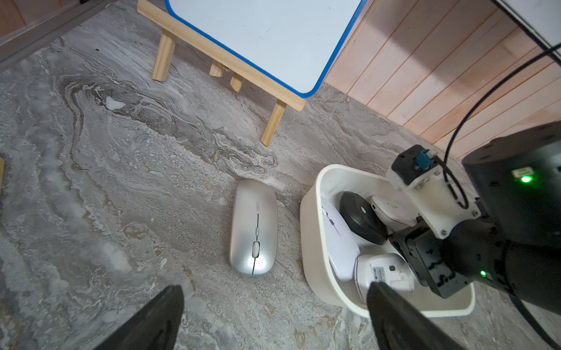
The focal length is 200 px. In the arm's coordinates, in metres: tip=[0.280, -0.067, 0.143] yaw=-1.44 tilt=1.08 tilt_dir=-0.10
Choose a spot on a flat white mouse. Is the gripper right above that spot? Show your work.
Flat white mouse: at (339, 243)
Going straight down, the gripper lands at: (224, 301)
Gap right in the image ≈ 0.135 m
Gap up in the image ≈ 0.061 m
Image right, in the arm's axes = (cos(yaw), sin(yaw)) = (cos(-1.44), sin(-1.44)) = (0.130, -0.991)
Image up, in the arm's axes = (-sin(yaw), cos(yaw)) = (0.991, 0.130)
Move = gap right * image right + gap up * image up = 0.135 * (0.130, -0.991) + 0.061 * (0.991, 0.130) = (0.078, -0.126) m
Goal = tip + move = (0.280, -0.067) + (0.078, -0.126) = (0.358, -0.193) m
Distance to move = sqrt(0.078^2 + (-0.126)^2) = 0.148 m
Lined up (within 0.02 m)? 0.148 >= 0.02, so no
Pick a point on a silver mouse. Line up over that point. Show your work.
Silver mouse: at (254, 226)
Going straight down, the gripper lands at: (224, 301)
Gap right in the image ≈ 0.021 m
Gap up in the image ≈ 0.067 m
Image right, in the arm's axes = (cos(yaw), sin(yaw)) = (cos(-1.44), sin(-1.44)) = (0.130, -0.991)
Image up, in the arm's axes = (-sin(yaw), cos(yaw)) = (0.991, 0.130)
Move = gap right * image right + gap up * image up = 0.021 * (0.130, -0.991) + 0.067 * (0.991, 0.130) = (0.069, -0.012) m
Goal = tip + move = (0.280, -0.067) + (0.069, -0.012) = (0.349, -0.079) m
Distance to move = sqrt(0.069^2 + (-0.012)^2) = 0.070 m
Already lined up (within 0.02 m)? 0.070 >= 0.02, so no
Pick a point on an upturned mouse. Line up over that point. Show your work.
Upturned mouse: at (382, 273)
Going straight down, the gripper lands at: (224, 301)
Gap right in the image ≈ 0.181 m
Gap up in the image ≈ 0.029 m
Image right, in the arm's axes = (cos(yaw), sin(yaw)) = (cos(-1.44), sin(-1.44)) = (0.130, -0.991)
Image up, in the arm's axes = (-sin(yaw), cos(yaw)) = (0.991, 0.130)
Move = gap right * image right + gap up * image up = 0.181 * (0.130, -0.991) + 0.029 * (0.991, 0.130) = (0.052, -0.176) m
Goal = tip + move = (0.280, -0.067) + (0.052, -0.176) = (0.332, -0.243) m
Distance to move = sqrt(0.052^2 + (-0.176)^2) = 0.184 m
Already lined up (within 0.02 m)? 0.184 >= 0.02, so no
